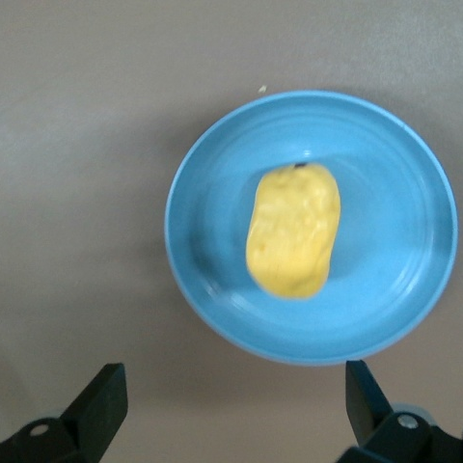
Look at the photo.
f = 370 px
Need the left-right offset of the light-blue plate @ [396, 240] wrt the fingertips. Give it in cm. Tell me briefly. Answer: 10.6 cm right, approximately.
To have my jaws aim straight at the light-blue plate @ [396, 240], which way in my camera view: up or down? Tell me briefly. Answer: Should be up.
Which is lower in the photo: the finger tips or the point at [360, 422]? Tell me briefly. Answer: In the photo, the point at [360, 422] appears lower than the finger tips.
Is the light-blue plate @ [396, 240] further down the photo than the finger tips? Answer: No.
